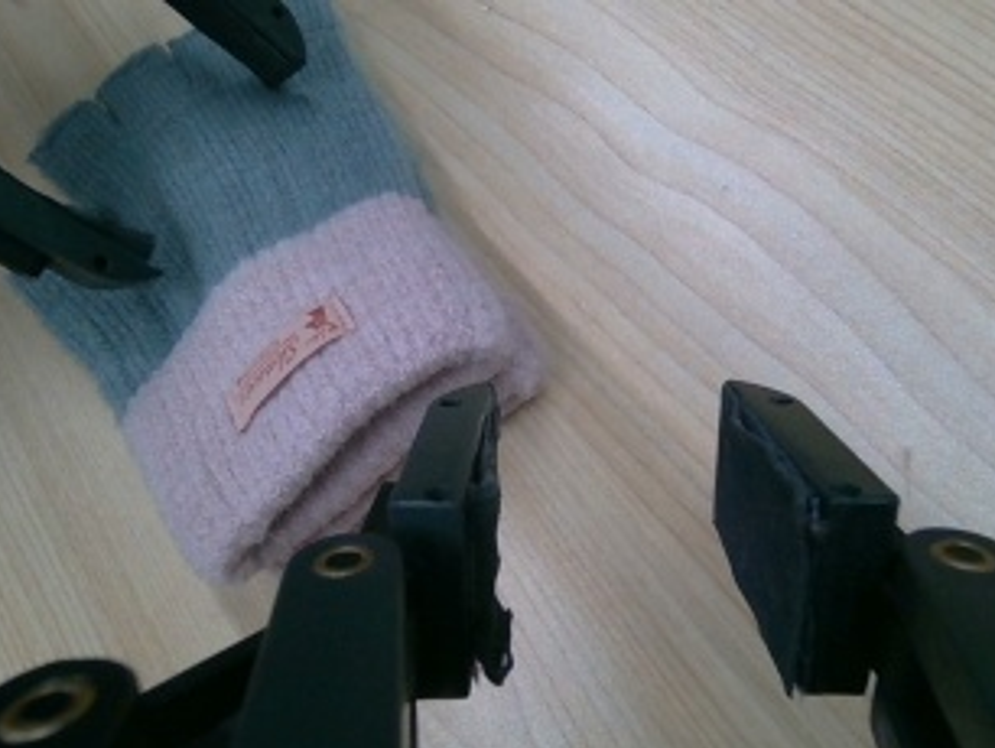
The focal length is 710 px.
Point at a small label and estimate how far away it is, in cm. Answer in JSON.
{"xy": [326, 320], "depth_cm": 13.9}
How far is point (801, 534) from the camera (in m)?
0.07
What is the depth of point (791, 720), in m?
0.14
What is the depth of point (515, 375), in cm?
15.2
